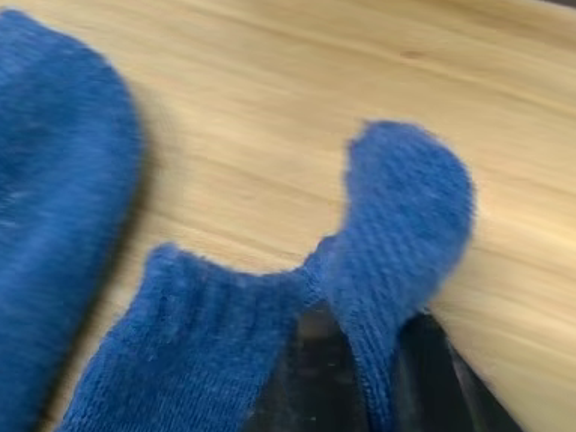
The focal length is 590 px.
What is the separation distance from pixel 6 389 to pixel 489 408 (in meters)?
0.077

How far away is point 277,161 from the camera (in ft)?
0.451

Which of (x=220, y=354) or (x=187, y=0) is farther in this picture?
(x=187, y=0)

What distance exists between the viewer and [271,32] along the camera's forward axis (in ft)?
0.516

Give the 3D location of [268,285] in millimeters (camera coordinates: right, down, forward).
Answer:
(-3, 12, 103)

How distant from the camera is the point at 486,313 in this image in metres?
0.115

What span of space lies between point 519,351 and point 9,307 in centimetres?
9.5

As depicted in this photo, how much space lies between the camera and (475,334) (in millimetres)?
113

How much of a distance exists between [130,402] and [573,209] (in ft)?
0.324

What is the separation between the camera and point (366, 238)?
0.092 meters

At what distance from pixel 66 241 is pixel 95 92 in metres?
0.036

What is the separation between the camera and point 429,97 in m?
0.144

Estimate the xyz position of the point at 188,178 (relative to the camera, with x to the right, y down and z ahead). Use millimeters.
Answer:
(-23, -8, 137)

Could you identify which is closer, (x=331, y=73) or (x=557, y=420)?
(x=557, y=420)

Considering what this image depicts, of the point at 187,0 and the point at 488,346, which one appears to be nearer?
the point at 488,346

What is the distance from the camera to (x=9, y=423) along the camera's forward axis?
0.314ft

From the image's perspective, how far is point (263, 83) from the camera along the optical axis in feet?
0.491

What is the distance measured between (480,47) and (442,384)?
0.107 meters

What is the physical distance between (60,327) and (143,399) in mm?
21

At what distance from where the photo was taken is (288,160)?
13.8 cm

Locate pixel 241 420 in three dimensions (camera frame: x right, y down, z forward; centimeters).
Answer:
(-0.7, 3.3, 9.4)
